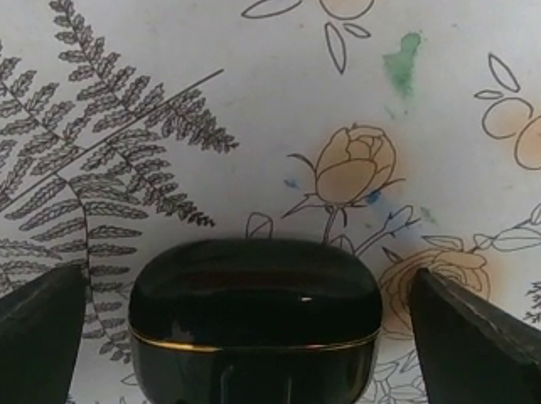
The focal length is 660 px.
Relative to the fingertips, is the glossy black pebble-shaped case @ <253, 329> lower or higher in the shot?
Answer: The glossy black pebble-shaped case @ <253, 329> is lower in the shot.
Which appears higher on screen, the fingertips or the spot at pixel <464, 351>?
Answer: The fingertips are higher in the picture.
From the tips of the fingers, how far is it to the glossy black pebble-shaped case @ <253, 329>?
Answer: Distance is 0.015 metres.
